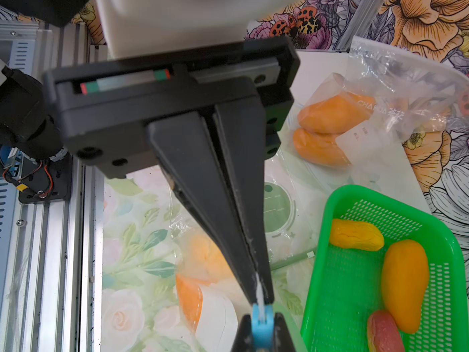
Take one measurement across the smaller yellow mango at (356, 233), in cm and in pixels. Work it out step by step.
True size ≈ 4.9 cm
Edge pixels: (355, 248), (358, 221)
Size in pixels = √((358 − 355)² + (248 − 221)²) = 27 px
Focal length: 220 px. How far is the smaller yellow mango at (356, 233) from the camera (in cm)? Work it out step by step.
Distance from the camera = focal length × true size ÷ size in pixels = 220 × 4.9 ÷ 27 = 39.9 cm
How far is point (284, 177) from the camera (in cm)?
48.4
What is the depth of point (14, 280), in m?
0.341
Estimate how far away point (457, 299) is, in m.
0.364
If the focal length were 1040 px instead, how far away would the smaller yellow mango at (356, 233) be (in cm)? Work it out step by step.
Distance from the camera = focal length × true size ÷ size in pixels = 1040 × 4.9 ÷ 27 = 188.7 cm
